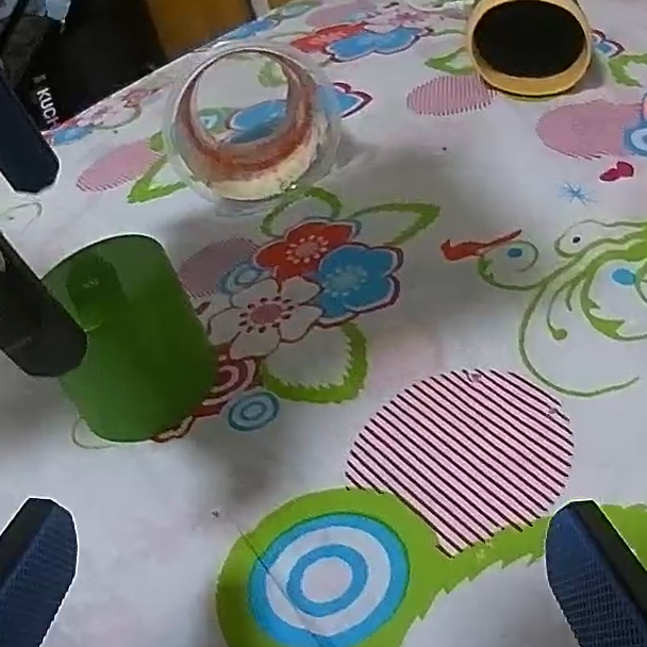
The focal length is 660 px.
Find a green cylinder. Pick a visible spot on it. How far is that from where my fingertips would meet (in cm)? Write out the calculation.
Where the fingertips would meet: pixel (314, 511), depth ≈ 12.9 cm
Green cylinder: pixel (151, 360), depth ≈ 18.7 cm
Ahead = object depth - fingertip depth = 18.7 - 12.9 = 5.8 cm
Right of the fingertips ≈ -4.7 cm
Down from the fingertips ≈ -2.8 cm
Distance = √(ahead² + right² + down²) = √(5.8² + (-4.7)² + (-2.8)²) = 8.0 cm
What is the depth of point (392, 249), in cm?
24.2
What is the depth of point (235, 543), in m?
0.162
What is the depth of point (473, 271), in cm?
22.0
